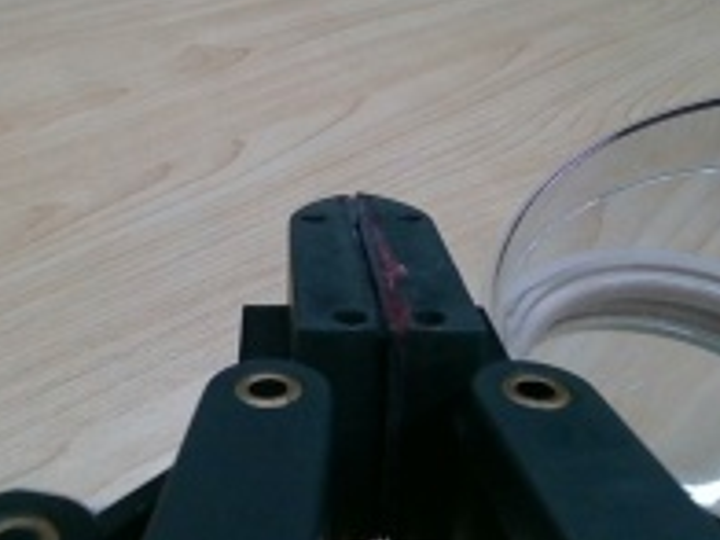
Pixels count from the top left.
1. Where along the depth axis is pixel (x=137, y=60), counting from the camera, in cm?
35.2 cm
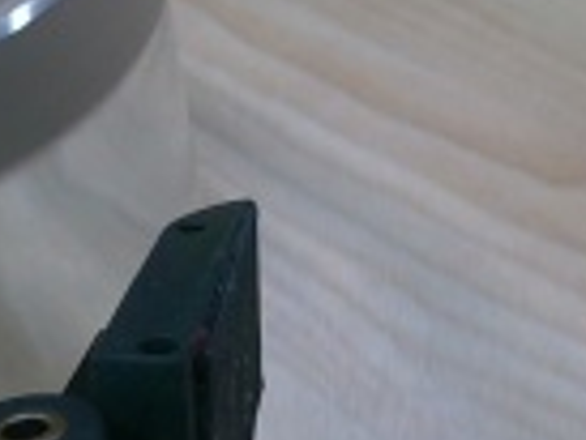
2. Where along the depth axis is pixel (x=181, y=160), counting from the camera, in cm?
19.7 cm
